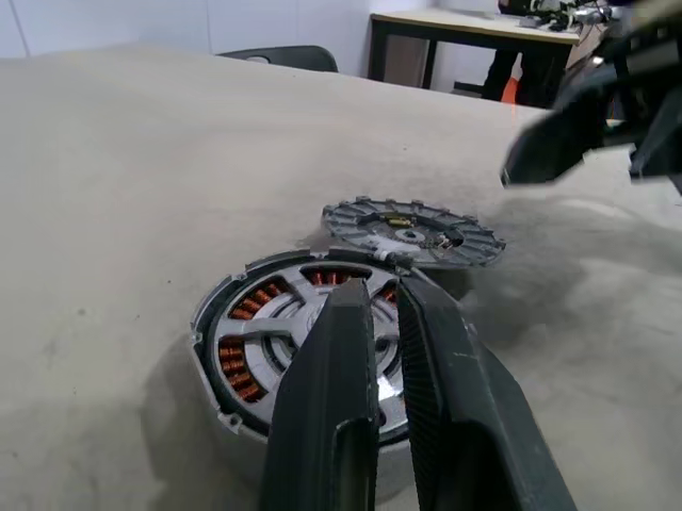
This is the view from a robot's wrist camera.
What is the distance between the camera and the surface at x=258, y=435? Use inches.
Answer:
4.2 inches
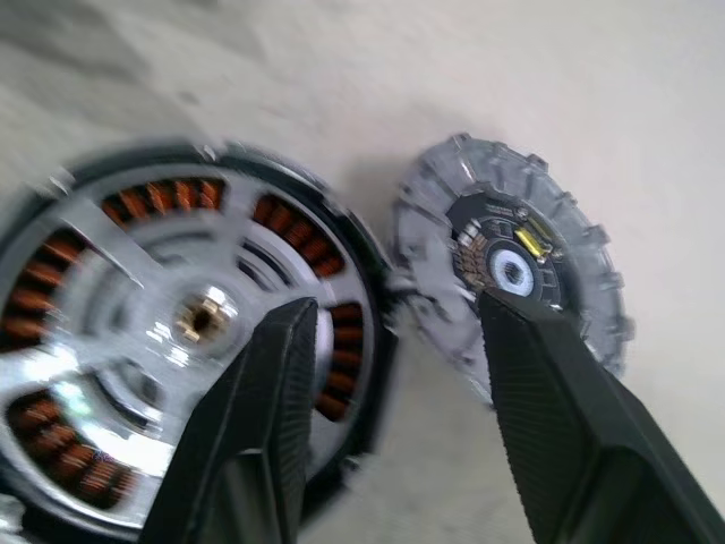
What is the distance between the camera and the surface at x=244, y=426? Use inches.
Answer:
2.4 inches
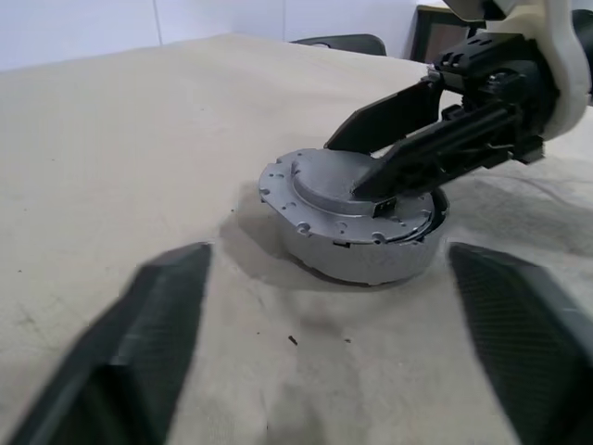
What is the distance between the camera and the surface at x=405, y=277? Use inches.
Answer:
7.2 inches
